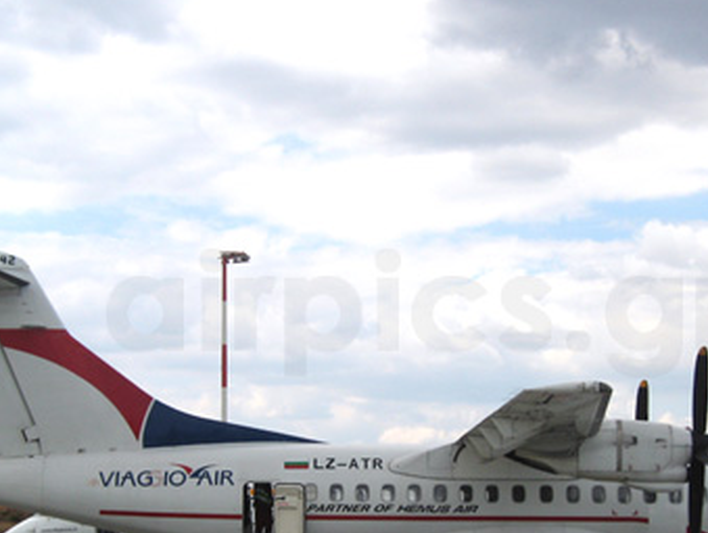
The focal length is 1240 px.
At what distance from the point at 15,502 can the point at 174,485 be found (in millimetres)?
3065

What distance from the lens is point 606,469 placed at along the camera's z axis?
24.6 metres

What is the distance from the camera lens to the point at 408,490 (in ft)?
84.2

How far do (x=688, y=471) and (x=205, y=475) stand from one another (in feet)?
32.1

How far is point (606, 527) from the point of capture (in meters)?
25.8

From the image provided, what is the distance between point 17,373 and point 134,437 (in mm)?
2641

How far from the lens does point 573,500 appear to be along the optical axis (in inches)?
1016

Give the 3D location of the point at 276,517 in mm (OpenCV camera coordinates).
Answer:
(-1571, 5100, 25094)

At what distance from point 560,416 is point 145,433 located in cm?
848

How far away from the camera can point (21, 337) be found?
2530 cm

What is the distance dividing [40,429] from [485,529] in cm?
929

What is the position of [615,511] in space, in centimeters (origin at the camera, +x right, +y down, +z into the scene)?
(554, 519, 2588)

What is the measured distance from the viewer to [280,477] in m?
25.3

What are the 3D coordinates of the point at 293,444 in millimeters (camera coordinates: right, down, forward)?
(-1284, 3777, 26285)

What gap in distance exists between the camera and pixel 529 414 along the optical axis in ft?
77.8

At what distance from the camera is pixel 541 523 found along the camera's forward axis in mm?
25639

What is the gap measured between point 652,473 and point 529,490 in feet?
8.78

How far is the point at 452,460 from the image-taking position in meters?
25.8
